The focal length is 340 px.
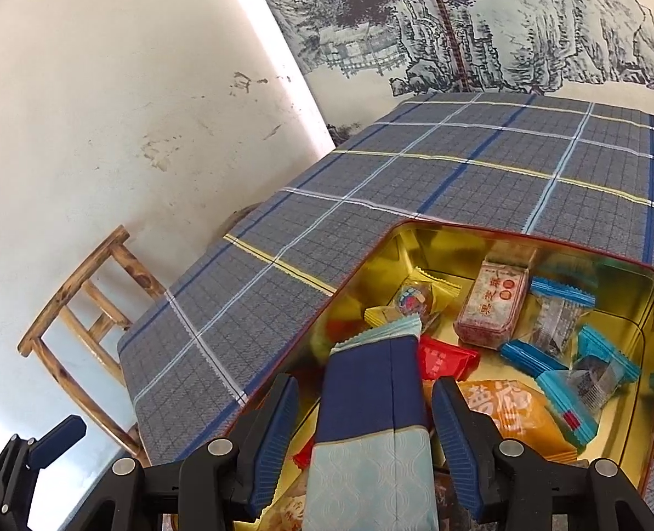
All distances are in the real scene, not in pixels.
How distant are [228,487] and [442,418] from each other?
0.067 metres

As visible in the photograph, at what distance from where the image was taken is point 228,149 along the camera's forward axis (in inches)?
36.96

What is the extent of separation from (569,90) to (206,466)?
2.469 feet

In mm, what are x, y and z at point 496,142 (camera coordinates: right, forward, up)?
(205, 362, 158)

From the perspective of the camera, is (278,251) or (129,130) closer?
(278,251)

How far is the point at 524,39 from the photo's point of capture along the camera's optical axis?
46.1cm

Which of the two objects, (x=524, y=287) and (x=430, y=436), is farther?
(x=524, y=287)

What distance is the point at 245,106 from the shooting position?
928mm

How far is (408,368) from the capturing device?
157mm

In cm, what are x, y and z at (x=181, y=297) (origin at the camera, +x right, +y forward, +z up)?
(-17.6, 38.0, -3.6)

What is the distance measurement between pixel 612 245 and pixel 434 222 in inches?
5.77

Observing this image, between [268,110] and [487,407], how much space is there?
3.443 feet

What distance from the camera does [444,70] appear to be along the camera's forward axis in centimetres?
63.7

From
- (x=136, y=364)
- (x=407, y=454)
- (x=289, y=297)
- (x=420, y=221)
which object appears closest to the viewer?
(x=407, y=454)

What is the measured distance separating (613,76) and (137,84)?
1082 millimetres

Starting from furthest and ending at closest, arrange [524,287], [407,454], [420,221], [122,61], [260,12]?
1. [260,12]
2. [122,61]
3. [420,221]
4. [524,287]
5. [407,454]

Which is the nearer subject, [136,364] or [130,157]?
[136,364]

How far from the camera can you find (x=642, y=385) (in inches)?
4.44

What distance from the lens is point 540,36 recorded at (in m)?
0.434

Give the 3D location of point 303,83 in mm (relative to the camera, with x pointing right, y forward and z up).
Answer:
(-83, 938, 566)

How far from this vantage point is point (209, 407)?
0.776ft

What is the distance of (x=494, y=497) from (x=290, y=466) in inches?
5.97

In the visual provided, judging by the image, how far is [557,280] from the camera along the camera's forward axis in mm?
168
